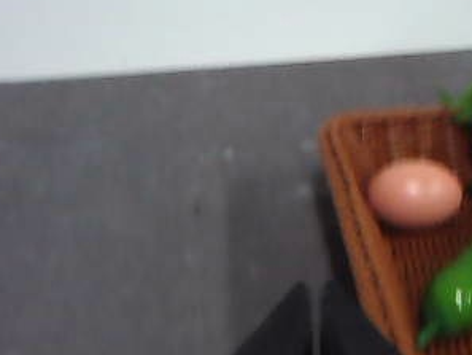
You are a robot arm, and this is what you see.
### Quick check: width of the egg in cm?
5.7 cm

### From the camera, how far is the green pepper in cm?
35.4 cm

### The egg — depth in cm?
43.6 cm

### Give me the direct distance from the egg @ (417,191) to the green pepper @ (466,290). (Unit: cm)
9.3 cm

